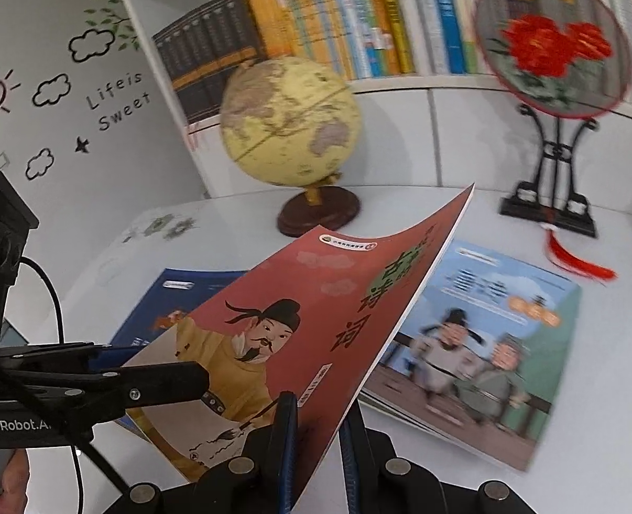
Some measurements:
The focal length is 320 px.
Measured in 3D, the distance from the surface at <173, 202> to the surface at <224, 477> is 209.0 cm.
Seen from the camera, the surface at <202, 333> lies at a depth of 19.9 cm.
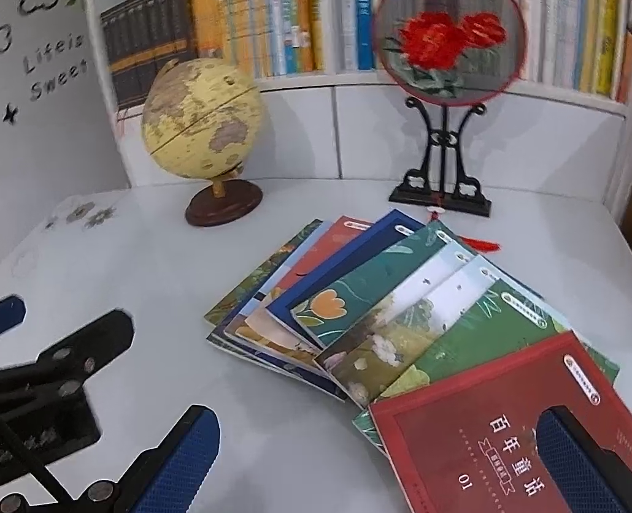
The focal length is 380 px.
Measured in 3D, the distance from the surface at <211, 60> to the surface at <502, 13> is 39.3 cm.
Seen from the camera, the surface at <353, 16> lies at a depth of 52.7 cm.
